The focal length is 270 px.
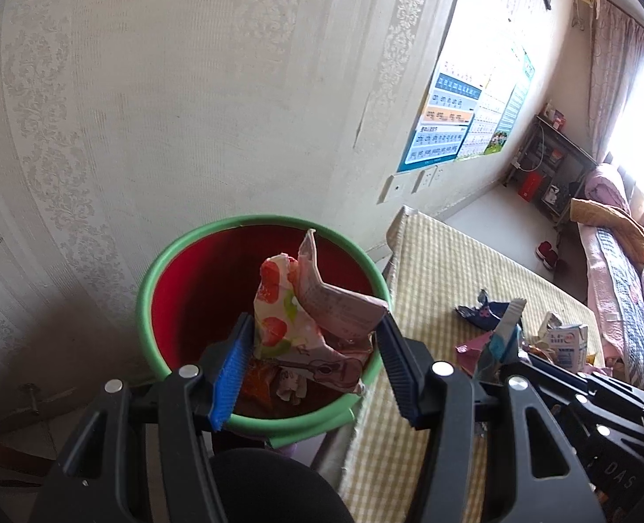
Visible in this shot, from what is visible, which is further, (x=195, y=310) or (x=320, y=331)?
(x=195, y=310)

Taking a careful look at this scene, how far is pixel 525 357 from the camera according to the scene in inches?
4.33

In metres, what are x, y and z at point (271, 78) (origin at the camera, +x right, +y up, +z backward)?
(-0.062, 0.229, -0.279)

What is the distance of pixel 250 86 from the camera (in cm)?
27.2

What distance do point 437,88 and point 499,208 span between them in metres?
1.470

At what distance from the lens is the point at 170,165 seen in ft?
0.921

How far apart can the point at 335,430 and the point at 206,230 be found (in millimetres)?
246

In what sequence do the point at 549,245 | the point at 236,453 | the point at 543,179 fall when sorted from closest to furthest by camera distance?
the point at 236,453 → the point at 549,245 → the point at 543,179

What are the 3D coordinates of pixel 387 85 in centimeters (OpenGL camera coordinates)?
(12.1, 31.7, -40.7)

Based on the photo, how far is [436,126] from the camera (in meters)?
0.620

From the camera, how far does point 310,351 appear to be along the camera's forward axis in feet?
0.342

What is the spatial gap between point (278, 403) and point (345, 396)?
22.9 cm

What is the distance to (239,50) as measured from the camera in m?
0.226

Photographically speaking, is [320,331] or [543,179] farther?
[543,179]

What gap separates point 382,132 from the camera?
50.0cm

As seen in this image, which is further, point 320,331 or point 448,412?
point 320,331

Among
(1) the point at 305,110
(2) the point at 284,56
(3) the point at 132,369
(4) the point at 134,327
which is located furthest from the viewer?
(3) the point at 132,369

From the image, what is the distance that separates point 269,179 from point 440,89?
0.472m

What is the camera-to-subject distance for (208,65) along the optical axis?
21.9 cm

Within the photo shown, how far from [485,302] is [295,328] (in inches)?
10.43

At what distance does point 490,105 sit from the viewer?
75.9cm

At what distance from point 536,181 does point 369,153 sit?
2.183 meters

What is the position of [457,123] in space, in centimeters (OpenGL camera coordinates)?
(42.2, 41.9, -68.3)
